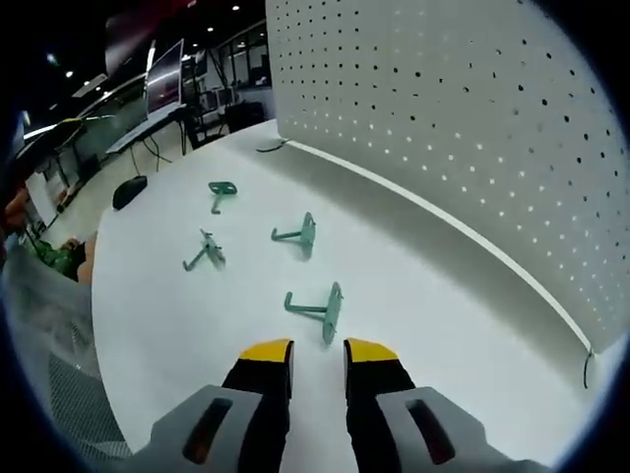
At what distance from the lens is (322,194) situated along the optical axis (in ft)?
0.817

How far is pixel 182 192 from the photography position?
11.01 inches

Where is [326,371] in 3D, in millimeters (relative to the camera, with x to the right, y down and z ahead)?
(6, 86, 120)

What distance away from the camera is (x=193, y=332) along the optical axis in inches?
5.37

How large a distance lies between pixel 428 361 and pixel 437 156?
19.4cm

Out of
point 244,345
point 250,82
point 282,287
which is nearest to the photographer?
point 244,345

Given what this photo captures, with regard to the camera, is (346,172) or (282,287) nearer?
(282,287)

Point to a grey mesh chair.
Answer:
(49,365)

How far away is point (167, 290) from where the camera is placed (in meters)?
0.163

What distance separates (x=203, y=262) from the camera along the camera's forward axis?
185 mm

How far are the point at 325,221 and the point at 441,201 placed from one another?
0.137 metres

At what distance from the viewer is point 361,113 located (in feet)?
0.714

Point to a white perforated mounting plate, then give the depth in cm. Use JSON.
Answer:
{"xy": [443, 118], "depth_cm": 14.9}

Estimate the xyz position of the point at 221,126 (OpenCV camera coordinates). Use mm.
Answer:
(-1766, -2153, 3102)

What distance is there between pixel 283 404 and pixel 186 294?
0.152 meters

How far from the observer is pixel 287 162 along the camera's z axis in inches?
12.33

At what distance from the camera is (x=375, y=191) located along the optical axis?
9.85 inches

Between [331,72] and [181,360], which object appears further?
[331,72]

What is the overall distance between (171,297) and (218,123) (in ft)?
14.156
